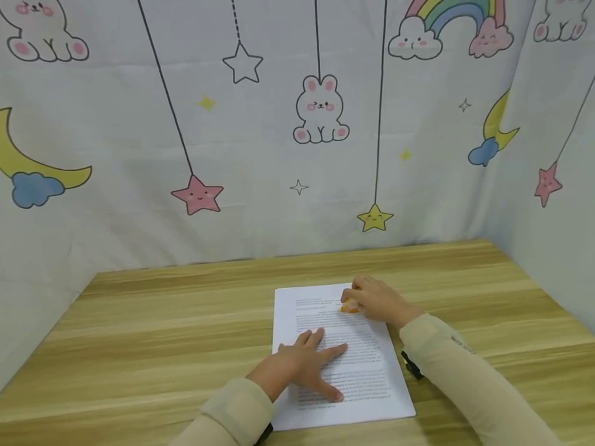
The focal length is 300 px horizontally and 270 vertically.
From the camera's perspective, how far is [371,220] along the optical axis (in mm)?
744

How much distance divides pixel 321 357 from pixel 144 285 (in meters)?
0.483

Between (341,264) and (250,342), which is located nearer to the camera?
(250,342)

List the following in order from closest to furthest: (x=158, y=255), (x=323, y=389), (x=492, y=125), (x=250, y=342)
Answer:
(x=323, y=389) < (x=250, y=342) < (x=492, y=125) < (x=158, y=255)

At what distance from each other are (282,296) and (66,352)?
0.393m

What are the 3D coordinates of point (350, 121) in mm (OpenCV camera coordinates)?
(108, -232, 615)

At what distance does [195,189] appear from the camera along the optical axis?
673 mm

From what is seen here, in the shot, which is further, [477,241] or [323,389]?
[477,241]

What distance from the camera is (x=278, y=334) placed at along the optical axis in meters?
0.571

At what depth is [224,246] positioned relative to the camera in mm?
764

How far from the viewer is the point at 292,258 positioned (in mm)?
786

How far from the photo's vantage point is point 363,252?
787mm

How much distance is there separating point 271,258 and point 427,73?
0.577 meters

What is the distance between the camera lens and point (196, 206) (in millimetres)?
693

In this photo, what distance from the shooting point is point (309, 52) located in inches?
21.35

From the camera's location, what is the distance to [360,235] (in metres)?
0.772

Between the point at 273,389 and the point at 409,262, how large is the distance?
0.475m

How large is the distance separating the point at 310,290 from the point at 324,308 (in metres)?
0.062

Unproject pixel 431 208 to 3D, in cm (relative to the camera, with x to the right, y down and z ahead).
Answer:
(33.5, -4.0, 73.2)

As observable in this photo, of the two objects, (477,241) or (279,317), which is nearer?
(279,317)

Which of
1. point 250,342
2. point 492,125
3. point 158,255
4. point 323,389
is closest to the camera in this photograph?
point 323,389

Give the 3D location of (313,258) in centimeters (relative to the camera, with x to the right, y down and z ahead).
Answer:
(4.2, 10.1, 78.0)

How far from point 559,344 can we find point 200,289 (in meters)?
0.712
